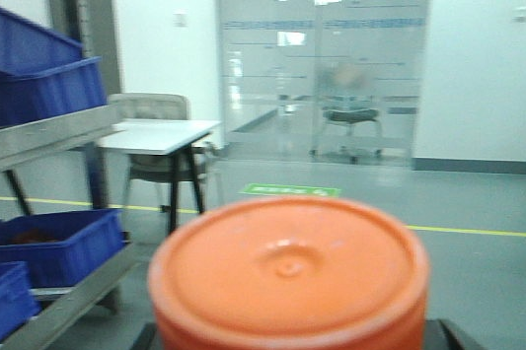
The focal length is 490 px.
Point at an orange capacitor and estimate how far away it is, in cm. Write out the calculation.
Pixel: (289, 300)
Opposite edges: (161, 335), (421, 335)
Apparent span = 421 - 161 = 260 px
Actual span ≈ 4.1 cm
Depth = focal length * actual span / apparent span = 490 * 4.1 / 260 = 7.7 cm
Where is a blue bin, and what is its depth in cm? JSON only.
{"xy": [5, 301], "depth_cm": 139.4}
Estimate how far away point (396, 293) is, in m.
0.07
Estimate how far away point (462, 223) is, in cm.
323.3
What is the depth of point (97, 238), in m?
1.83
